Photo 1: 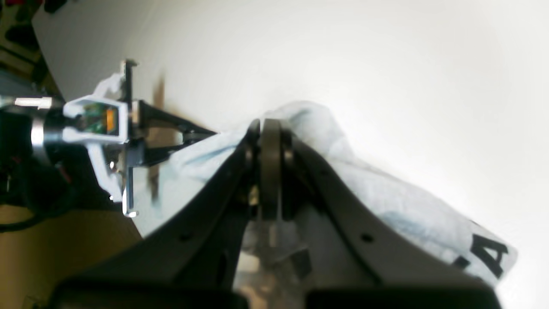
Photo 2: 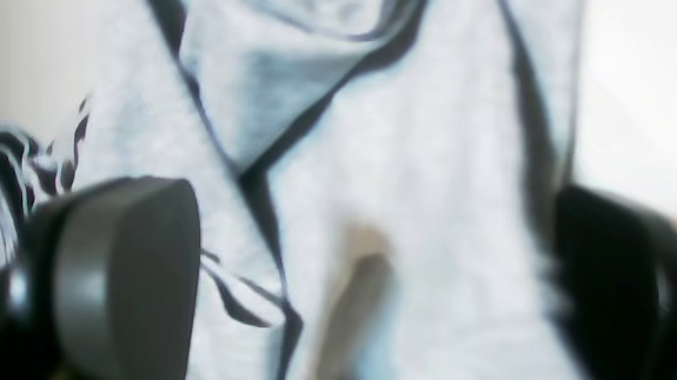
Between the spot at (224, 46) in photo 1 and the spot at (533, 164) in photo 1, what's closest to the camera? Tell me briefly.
Closer: the spot at (533, 164) in photo 1
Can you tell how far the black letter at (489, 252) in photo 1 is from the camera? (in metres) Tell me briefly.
0.169 meters or so.
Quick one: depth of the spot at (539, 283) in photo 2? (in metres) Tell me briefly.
It's about 0.099 meters away.
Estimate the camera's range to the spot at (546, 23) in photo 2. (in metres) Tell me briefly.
The depth is 0.112 meters.
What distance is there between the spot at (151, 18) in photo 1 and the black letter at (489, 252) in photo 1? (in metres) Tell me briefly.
Looks like 0.567 meters.
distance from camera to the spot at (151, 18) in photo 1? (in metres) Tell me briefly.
I'd say 0.431 meters.
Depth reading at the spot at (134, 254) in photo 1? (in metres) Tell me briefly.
About 0.051 meters.
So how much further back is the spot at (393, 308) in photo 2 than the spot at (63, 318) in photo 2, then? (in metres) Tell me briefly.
by 0.052 meters
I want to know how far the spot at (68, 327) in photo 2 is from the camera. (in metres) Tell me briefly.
Around 0.076 meters.
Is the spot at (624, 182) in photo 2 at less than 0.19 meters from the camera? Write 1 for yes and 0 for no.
1
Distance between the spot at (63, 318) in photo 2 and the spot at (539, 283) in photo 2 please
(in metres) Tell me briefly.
About 0.068 meters.
